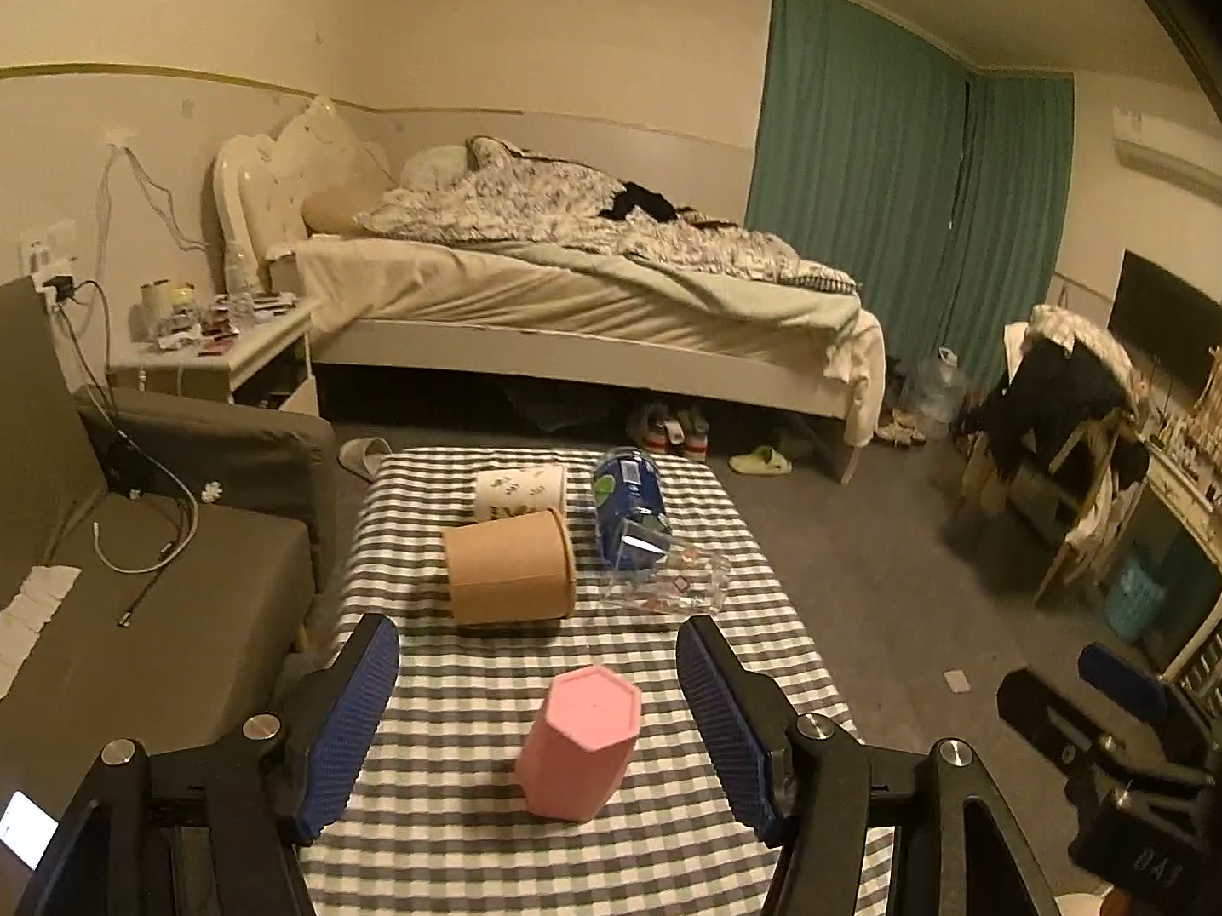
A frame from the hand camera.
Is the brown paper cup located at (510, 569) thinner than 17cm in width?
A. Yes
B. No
A.

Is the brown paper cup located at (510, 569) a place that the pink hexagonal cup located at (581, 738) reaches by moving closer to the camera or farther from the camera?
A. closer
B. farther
B.

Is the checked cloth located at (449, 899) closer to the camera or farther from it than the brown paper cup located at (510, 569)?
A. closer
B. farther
A.

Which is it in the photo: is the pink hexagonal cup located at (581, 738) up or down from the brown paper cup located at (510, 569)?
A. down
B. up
A.

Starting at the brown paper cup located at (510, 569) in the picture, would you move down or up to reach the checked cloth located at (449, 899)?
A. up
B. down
B.

